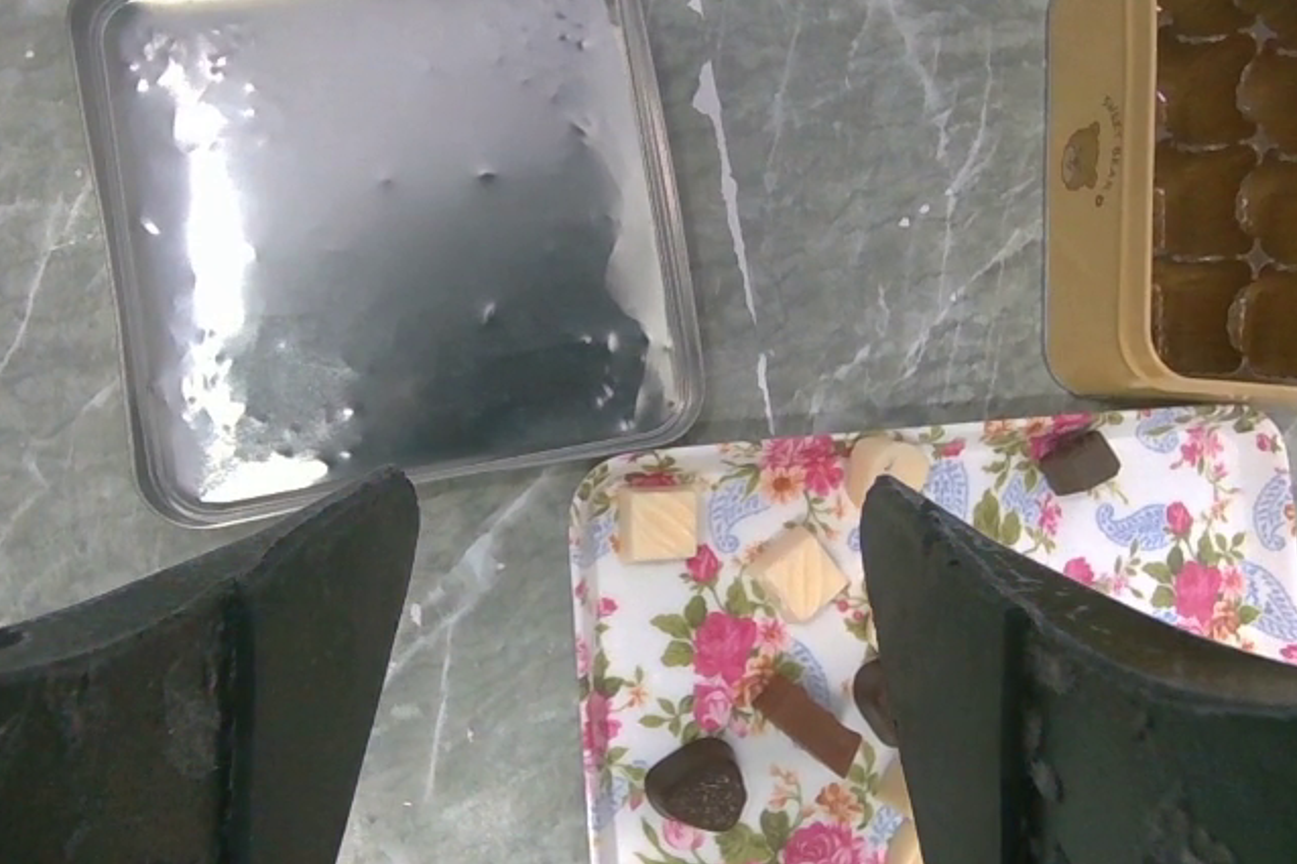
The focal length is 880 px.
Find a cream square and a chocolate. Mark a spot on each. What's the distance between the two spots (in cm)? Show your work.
Cream square: at (657, 511), depth ≈ 30.1 cm
Chocolate: at (694, 783), depth ≈ 30.3 cm
Difference across the image ≈ 9.6 cm
Depth difference = 30.3 - 30.1 = 0.2 cm
Total distance = √(difference across the image² + depth difference²) = √(9.6² + 0.2²) = 9.6 cm
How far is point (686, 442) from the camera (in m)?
0.321
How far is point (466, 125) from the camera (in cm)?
31.0
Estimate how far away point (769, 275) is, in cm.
33.4
